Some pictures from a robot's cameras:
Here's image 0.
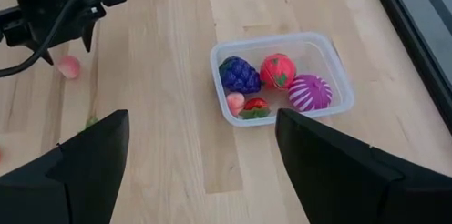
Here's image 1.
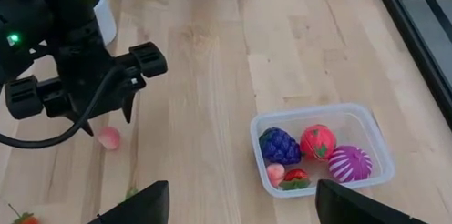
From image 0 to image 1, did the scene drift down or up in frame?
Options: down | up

down

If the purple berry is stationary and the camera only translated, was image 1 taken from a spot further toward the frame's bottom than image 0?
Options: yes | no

no

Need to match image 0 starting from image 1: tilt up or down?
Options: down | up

down

